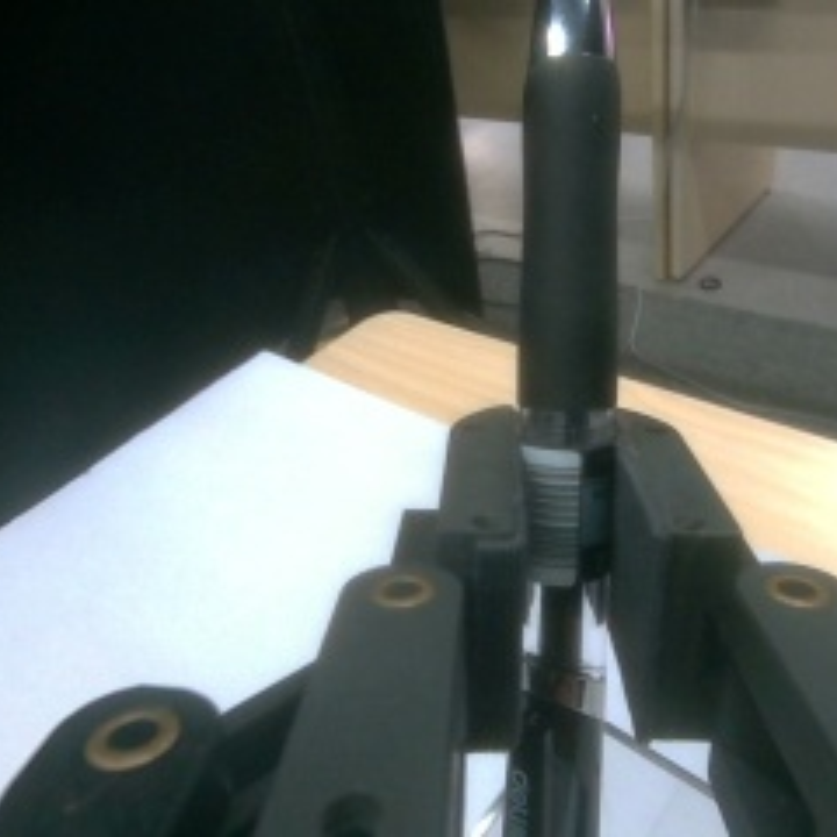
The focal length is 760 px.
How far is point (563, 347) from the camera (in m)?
0.091
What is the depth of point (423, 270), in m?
1.295
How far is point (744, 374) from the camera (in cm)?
152.6
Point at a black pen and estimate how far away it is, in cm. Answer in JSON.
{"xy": [570, 95], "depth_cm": 8.5}
